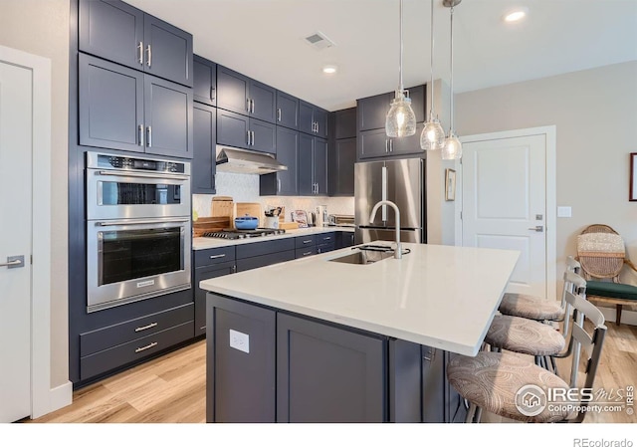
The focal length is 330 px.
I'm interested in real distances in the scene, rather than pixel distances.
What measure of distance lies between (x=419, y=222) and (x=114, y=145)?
3.04 m

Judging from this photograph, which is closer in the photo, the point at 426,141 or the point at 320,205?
the point at 426,141

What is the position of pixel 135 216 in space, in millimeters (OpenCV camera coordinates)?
(-1327, -51, 2365)

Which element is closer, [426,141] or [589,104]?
[426,141]

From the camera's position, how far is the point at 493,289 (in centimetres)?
141

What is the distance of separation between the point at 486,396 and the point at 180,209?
2409 millimetres

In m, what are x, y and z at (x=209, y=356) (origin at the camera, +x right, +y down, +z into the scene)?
(-0.51, 0.63, 1.54)

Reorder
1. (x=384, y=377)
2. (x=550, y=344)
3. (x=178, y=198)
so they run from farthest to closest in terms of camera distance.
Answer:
(x=178, y=198), (x=550, y=344), (x=384, y=377)

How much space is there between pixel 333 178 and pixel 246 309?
3.68 meters

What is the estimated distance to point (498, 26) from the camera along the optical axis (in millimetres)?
2605

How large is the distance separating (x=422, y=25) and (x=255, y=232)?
247 centimetres

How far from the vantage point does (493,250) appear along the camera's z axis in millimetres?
2562

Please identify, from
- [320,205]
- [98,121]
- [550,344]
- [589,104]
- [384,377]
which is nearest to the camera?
[384,377]

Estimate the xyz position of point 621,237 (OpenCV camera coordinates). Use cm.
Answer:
(312, 14, 335)

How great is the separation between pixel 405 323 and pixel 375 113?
3.67m

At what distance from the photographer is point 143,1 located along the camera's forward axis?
226cm

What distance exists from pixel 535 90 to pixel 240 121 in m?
3.38

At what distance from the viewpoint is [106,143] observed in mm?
2193

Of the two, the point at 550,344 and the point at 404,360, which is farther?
the point at 550,344

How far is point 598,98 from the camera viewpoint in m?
3.45

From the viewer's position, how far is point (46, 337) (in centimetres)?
193

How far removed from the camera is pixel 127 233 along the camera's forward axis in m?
2.33

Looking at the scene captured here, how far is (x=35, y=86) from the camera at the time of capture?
186cm
